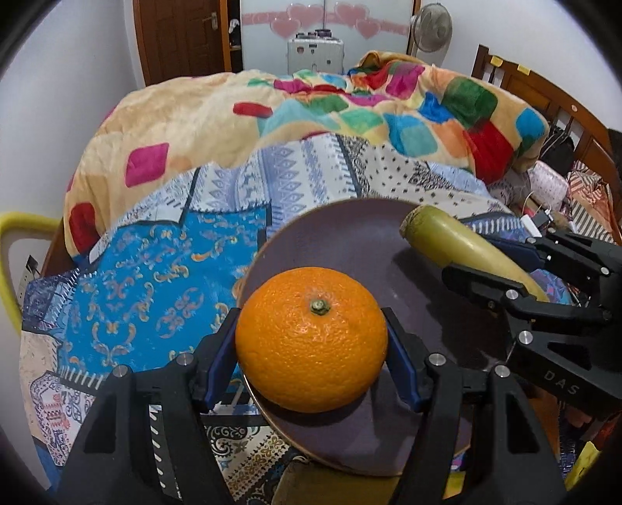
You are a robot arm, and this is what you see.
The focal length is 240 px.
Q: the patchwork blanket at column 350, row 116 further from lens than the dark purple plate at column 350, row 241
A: Yep.
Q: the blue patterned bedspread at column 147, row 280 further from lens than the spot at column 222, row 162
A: Nope.
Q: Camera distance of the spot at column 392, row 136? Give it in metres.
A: 0.406
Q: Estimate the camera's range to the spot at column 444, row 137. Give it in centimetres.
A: 41.4
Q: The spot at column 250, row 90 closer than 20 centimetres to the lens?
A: Nope.
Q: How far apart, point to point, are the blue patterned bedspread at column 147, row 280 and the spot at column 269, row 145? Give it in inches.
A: 9.4
